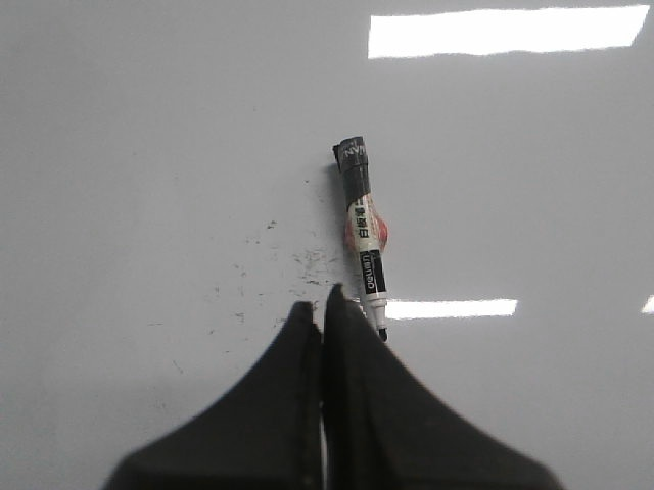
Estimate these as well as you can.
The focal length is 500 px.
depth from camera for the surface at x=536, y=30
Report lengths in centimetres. roughly 39.2 cm
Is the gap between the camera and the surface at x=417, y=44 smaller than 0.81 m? yes
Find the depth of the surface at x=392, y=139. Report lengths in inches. roughly 14.7 in
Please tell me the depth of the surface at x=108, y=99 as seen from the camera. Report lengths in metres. roughly 0.372 m
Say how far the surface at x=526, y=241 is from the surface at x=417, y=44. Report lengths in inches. roughly 6.7 in
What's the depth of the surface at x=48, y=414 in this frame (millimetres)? roughly 325 mm
